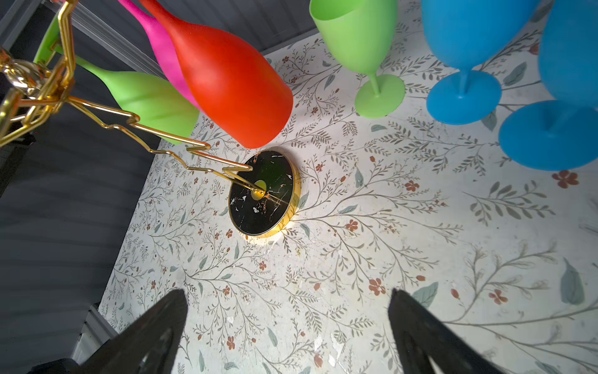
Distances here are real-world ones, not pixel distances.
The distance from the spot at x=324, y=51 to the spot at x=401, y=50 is 154 mm.
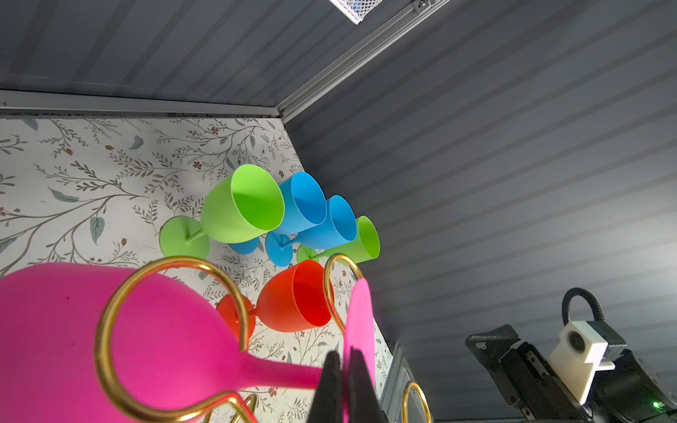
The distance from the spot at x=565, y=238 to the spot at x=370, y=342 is 699 mm.
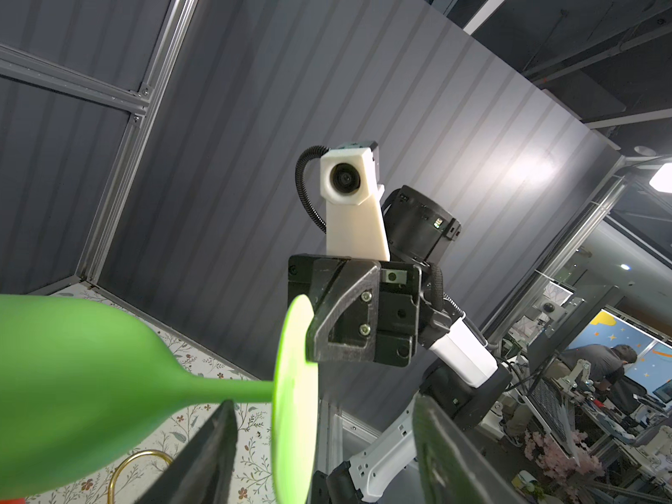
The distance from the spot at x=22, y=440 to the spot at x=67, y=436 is 13 mm.
